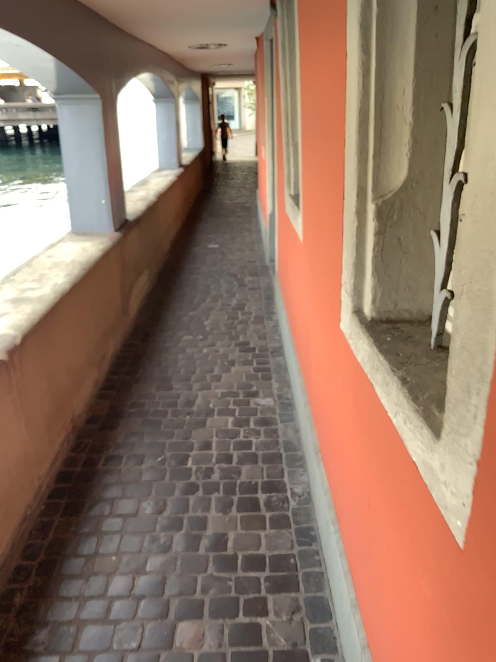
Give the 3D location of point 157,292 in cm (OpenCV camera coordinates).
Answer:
(-74, -26, 459)

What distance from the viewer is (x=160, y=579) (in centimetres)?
185

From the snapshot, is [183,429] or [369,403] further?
[183,429]

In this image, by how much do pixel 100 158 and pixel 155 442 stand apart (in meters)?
2.03

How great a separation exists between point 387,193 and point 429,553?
75cm

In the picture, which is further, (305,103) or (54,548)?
(54,548)

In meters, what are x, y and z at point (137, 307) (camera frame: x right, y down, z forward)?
(-0.83, -0.12, 4.22)

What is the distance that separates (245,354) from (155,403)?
0.74 m

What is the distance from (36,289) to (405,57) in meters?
2.03

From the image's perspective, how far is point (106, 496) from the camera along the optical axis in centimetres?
224

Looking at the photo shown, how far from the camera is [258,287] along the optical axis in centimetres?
465

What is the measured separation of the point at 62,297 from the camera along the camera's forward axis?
2.62 m

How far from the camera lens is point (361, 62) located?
1.21 m

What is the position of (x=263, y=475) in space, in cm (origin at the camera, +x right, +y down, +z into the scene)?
(7, 64, 234)

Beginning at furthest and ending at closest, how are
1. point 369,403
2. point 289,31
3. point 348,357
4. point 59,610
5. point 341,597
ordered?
point 289,31
point 59,610
point 341,597
point 348,357
point 369,403

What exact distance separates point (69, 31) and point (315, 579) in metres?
2.79

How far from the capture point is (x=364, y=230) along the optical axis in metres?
1.30

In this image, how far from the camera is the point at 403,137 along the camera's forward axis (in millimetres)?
1198

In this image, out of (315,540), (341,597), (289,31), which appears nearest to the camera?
(341,597)

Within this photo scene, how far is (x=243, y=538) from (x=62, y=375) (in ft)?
3.74

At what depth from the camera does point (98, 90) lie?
3443 mm

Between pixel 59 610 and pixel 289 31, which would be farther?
pixel 289 31

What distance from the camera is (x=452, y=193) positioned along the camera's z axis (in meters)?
1.09
